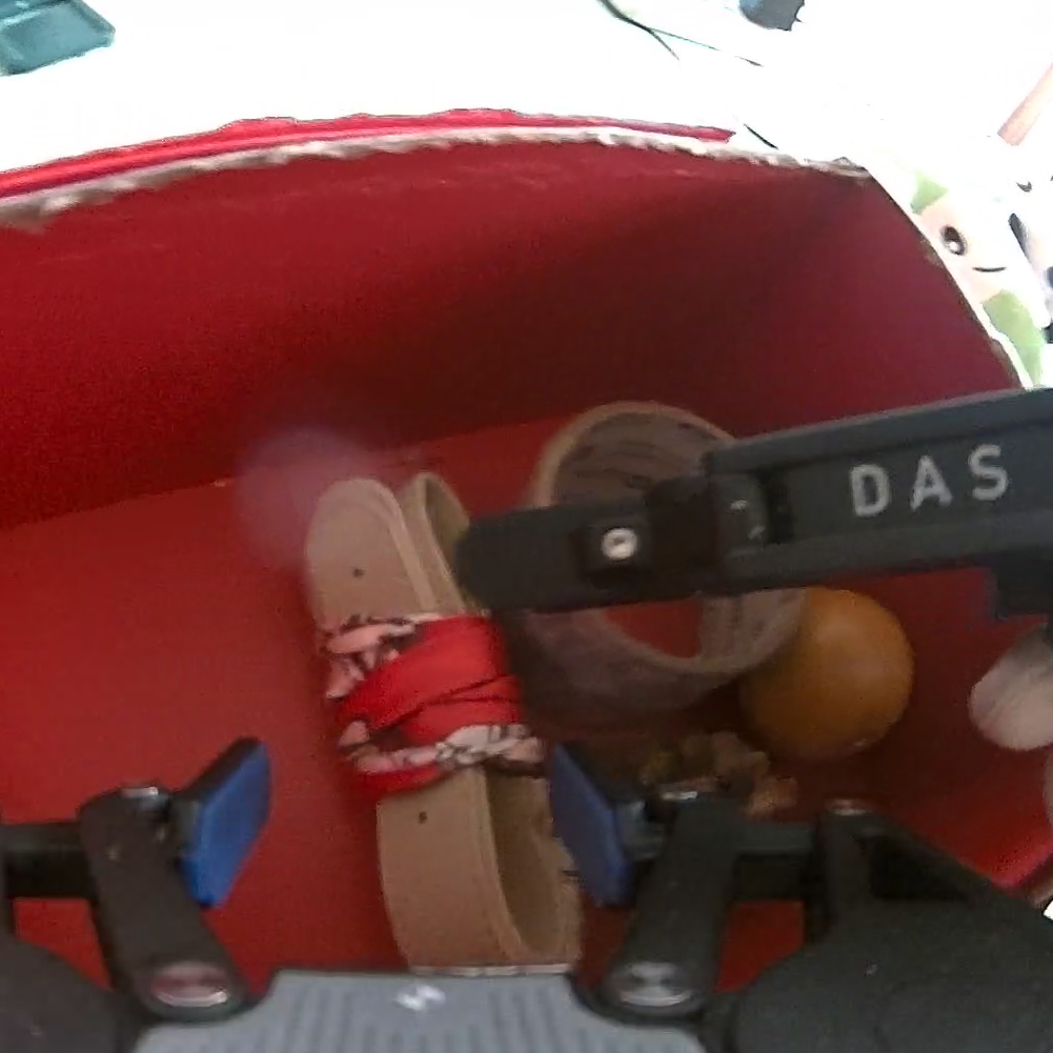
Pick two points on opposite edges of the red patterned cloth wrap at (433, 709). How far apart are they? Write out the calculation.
Actual size: about 3.8 cm
Endpoints: (418, 616), (444, 777)
Size in pixels = sqrt((444 - 418)^2 + (777 - 616)^2) = 163 px
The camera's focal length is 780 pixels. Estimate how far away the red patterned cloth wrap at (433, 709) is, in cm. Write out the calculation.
Distance = focal length * actual size / size in pixels = 780 * 3.8 / 163 = 18.2 cm
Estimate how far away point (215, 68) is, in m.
0.350
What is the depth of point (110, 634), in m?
0.217
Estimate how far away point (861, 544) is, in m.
0.089
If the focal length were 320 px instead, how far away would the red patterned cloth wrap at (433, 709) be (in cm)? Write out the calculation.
Distance = focal length * actual size / size in pixels = 320 * 3.8 / 163 = 7.5 cm
